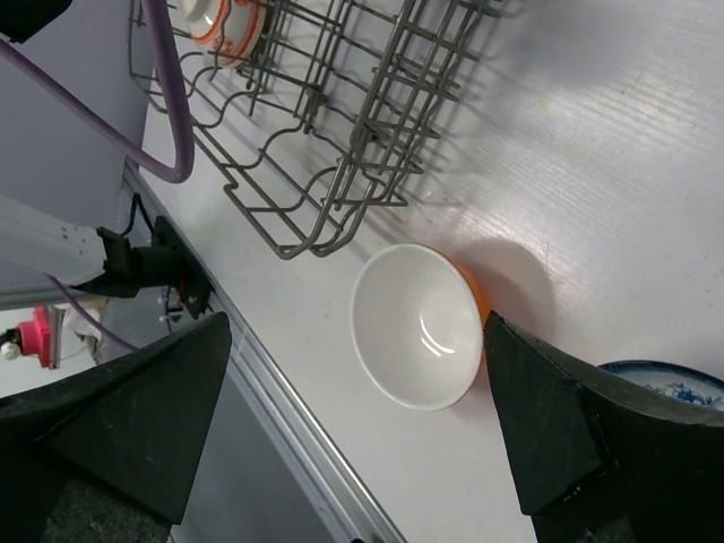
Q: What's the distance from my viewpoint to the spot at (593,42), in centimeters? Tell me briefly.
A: Along the camera's viewing axis, the spot at (593,42) is 26.3 cm out.
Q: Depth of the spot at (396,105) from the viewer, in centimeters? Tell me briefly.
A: Seen from the camera, the spot at (396,105) lies at a depth of 37.1 cm.
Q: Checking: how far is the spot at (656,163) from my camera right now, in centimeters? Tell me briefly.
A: The distance from the camera to the spot at (656,163) is 24.6 cm.
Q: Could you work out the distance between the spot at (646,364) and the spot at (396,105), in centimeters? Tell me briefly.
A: The Euclidean distance from the spot at (646,364) to the spot at (396,105) measures 26.6 cm.
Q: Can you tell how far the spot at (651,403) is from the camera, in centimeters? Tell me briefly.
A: The spot at (651,403) is at a depth of 7.5 cm.
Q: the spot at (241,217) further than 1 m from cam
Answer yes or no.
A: no
